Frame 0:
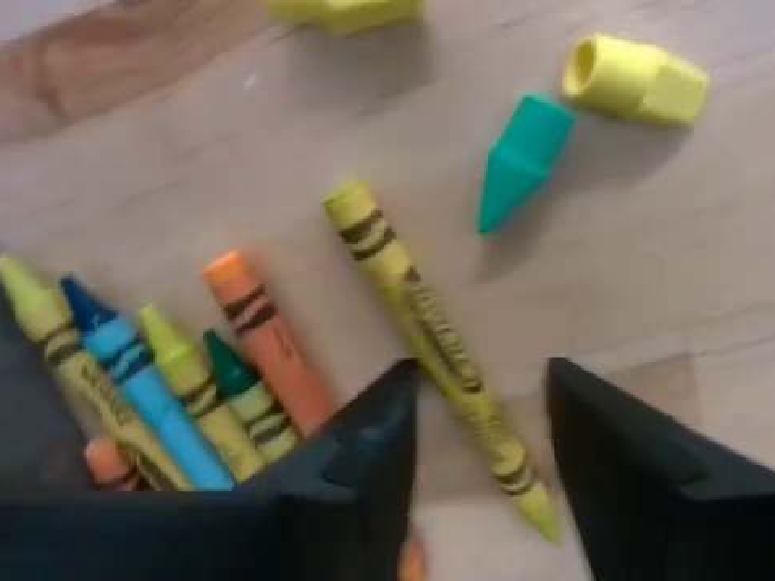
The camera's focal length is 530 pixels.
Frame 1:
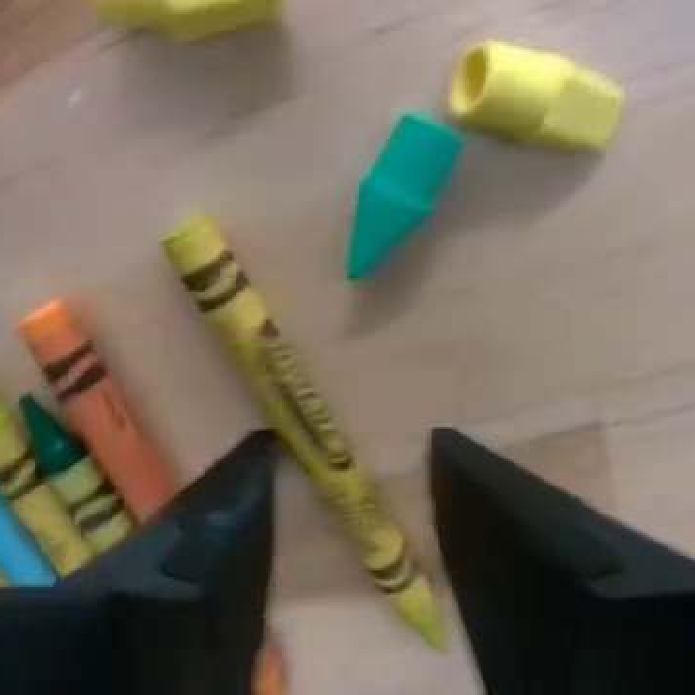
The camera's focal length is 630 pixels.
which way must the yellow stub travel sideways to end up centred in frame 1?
left

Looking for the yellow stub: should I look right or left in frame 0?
right

